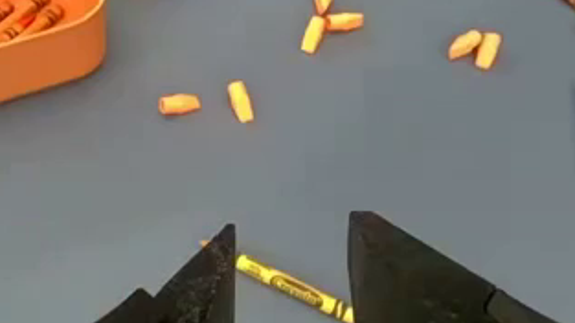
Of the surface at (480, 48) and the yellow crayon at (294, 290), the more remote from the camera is the surface at (480, 48).
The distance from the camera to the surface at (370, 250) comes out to 91 millimeters.
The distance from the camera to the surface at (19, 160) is 337 millimeters.
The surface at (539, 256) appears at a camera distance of 342 millimeters.
